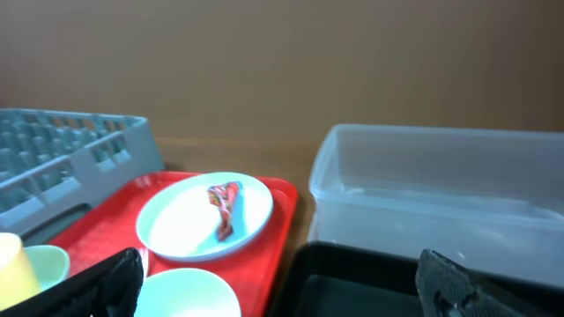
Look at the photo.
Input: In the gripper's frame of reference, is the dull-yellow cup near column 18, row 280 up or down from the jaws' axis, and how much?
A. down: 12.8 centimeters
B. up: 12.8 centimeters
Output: A
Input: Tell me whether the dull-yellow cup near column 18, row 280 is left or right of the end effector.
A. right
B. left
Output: B
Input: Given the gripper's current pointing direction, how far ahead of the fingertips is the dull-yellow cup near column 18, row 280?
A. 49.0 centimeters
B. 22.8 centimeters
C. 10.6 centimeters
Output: C
